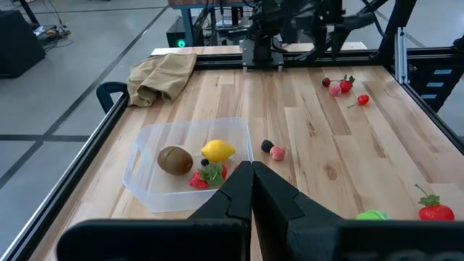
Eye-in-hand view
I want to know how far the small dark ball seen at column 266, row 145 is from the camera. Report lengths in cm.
46.2 centimetres
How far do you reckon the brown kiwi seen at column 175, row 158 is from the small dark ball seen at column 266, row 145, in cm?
17.6 centimetres
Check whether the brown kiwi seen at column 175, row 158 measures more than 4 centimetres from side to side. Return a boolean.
true
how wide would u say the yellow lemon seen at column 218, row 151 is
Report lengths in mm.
46 millimetres
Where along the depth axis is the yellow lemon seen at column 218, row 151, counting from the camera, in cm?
42.5 centimetres
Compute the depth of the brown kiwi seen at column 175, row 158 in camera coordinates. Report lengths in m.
0.406 metres
